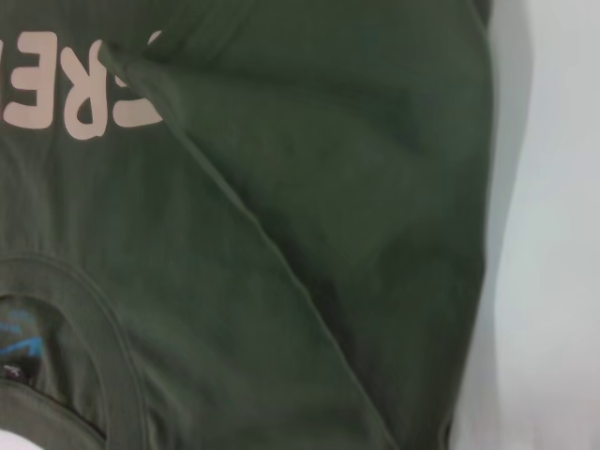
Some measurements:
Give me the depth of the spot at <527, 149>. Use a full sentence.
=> The distance between the camera and the spot at <527, 149> comes out to 0.221 m.
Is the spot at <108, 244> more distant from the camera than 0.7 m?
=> no
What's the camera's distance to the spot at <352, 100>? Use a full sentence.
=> The camera sees the spot at <352, 100> at a depth of 0.244 m.
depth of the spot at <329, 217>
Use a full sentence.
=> The estimated depth of the spot at <329, 217> from the camera is 0.244 m.
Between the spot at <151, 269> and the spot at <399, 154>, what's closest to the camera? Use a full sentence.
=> Between the spot at <151, 269> and the spot at <399, 154>, the one closer to the camera is the spot at <399, 154>.
